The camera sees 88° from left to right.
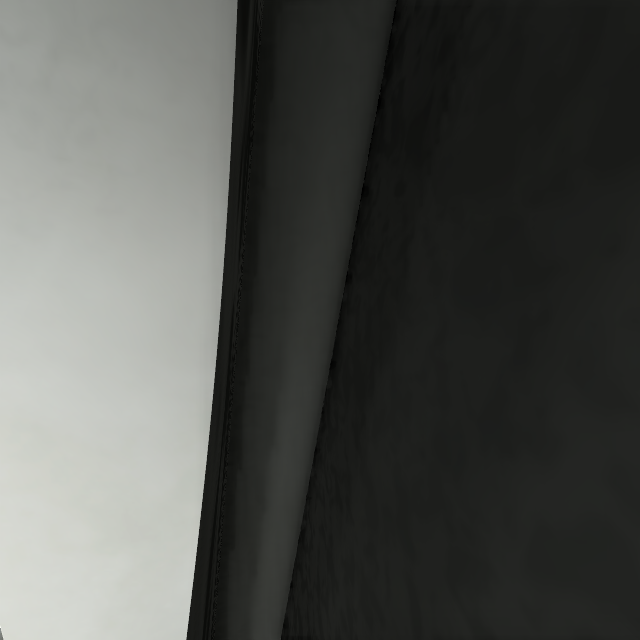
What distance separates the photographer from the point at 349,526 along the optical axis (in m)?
0.32

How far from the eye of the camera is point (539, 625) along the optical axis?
0.413 ft

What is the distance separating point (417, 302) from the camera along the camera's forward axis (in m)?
0.23

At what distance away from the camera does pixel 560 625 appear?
0.12 m

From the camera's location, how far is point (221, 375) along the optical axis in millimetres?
28

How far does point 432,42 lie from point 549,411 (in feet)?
0.86

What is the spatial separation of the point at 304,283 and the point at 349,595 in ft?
1.03

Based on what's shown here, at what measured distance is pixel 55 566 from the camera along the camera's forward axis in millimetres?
455

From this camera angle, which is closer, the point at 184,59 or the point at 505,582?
the point at 505,582

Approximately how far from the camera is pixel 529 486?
0.13 metres

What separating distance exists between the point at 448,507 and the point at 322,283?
0.26m

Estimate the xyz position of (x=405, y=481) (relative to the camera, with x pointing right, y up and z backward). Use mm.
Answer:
(59, -112, -228)

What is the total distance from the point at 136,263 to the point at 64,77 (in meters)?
0.16

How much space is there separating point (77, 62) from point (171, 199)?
123 mm

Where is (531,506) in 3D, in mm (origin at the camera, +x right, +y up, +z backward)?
(85, -75, -133)

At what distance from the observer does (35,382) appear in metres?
0.36

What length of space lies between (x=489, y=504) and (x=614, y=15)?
19.9cm

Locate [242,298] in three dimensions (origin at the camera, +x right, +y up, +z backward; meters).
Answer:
(-0.088, 0.025, -0.376)

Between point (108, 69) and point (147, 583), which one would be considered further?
point (147, 583)

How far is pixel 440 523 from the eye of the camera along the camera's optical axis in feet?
0.62

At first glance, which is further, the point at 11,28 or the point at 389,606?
the point at 11,28

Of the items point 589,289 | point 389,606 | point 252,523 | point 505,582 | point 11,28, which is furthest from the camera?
point 252,523

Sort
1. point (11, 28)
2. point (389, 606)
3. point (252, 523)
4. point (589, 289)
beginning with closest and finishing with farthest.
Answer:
point (589, 289) → point (389, 606) → point (11, 28) → point (252, 523)
